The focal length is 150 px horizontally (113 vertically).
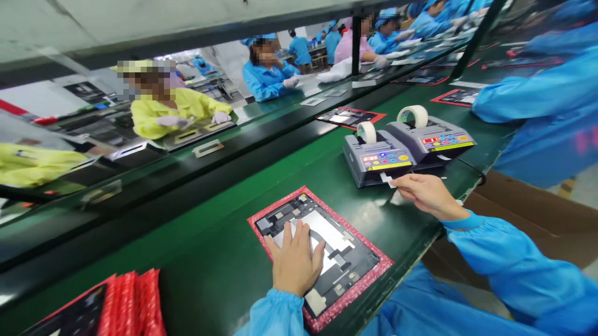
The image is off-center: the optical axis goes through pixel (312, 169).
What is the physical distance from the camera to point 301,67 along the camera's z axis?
3687mm

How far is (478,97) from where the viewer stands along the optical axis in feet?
1.726

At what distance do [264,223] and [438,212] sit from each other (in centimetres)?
36.5

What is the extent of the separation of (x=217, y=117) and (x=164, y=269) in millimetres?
947

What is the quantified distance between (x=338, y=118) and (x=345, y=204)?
21.71 inches

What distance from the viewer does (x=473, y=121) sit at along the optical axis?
0.518 meters

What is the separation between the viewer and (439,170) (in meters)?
0.391

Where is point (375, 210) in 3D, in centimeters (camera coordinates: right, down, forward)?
(15.3, 13.2, 35.4)

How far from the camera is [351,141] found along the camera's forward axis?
0.371 meters

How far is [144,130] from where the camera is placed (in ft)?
2.789

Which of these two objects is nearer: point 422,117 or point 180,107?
point 422,117

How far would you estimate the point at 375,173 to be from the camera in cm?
31.9

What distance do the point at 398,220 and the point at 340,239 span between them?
0.140m

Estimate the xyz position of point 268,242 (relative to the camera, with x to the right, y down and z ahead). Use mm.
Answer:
(-96, 213, 321)

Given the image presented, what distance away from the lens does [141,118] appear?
0.904 metres

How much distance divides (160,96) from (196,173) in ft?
2.194

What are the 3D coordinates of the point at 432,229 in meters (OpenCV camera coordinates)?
(0.246, 0.163, 0.300)

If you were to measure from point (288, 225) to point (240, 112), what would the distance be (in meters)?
5.275

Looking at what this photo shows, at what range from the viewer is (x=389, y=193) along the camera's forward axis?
15.33 inches
